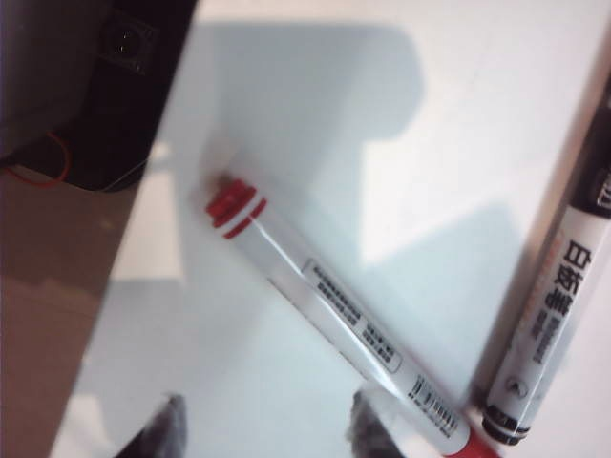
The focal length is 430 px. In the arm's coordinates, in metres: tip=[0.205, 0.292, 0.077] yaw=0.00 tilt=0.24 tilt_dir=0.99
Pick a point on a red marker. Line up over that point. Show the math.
Red marker: at (325, 305)
Going straight down, the gripper lands at: (266, 290)
Gap right in the picture ≈ 0.017 m
Gap up in the picture ≈ 0.004 m
Picture right, in the arm's axes = (cos(yaw), sin(yaw)) = (cos(0.00), sin(0.00)) = (1.000, 0.000)
Picture up, in the arm's axes = (-sin(yaw), cos(yaw)) = (0.000, 1.000)
Move = gap right · picture right + gap up · picture up = 0.017 · (1.000, 0.000) + 0.004 · (0.000, 1.000) = (0.017, 0.004) m
Goal = tip + move = (0.205, 0.292) + (0.017, 0.004) = (0.222, 0.296) m
Distance to move = √(0.017² + 0.004²) = 0.017 m
Lined up before moving (within 0.02 m)? 0.017 < 0.02, so yes
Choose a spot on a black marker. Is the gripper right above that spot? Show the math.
Black marker: at (554, 316)
Going straight down, the gripper lands at: (266, 290)
Gap right in the picture ≈ 0.087 m
Gap up in the picture ≈ -0.002 m
Picture right, in the arm's axes = (cos(yaw), sin(yaw)) = (cos(0.00), sin(0.00)) = (1.000, 0.000)
Picture up, in the arm's axes = (-sin(yaw), cos(yaw)) = (0.000, 1.000)
Move = gap right · picture right + gap up · picture up = 0.087 · (1.000, 0.000) + (-0.002) · (0.000, 1.000) = (0.087, -0.002) m
Goal = tip + move = (0.205, 0.292) + (0.087, -0.002) = (0.292, 0.290) m
Distance to move = √(0.087² + (-0.002)²) = 0.087 m
Lined up (within 0.02 m)? 0.087 ≥ 0.02, so no
